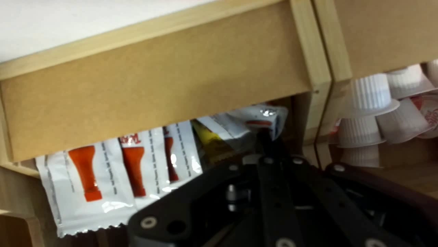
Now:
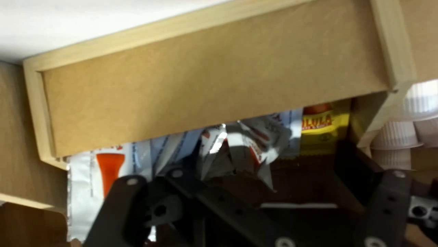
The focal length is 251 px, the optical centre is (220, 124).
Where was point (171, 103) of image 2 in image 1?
[119, 108]
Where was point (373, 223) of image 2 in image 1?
on the gripper
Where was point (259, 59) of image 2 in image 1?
[198, 65]
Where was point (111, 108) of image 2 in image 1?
[64, 114]
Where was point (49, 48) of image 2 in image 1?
[3, 59]
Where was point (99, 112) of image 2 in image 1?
[53, 118]
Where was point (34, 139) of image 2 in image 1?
out of view
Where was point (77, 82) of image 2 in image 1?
[33, 91]
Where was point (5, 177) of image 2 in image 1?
out of view
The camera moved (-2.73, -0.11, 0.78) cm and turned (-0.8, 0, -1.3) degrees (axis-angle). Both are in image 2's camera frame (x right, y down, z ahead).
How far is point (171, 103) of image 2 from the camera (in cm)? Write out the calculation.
In image 1: (119, 108)
Lens distortion: small
Without the rotation = (119, 108) rotated by (0.8, 0, 1.3) degrees = (119, 102)
Parallax in x = 119 - 171 = -52 px
Pixels from centre = 119 - 220 = -101 px
Depth = (focal length * move right - pixels from centre * move ahead) / parallax = (251 * (-2.73) - (-101) * 0.78) / (-52) = (-685.23 - (-78.78)) / (-52) = -606.45 / (-52) = 11.7 cm
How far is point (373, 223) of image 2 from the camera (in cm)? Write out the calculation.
In image 1: it moves with the camera, so can't triangulate
Depth: about 7.7 cm
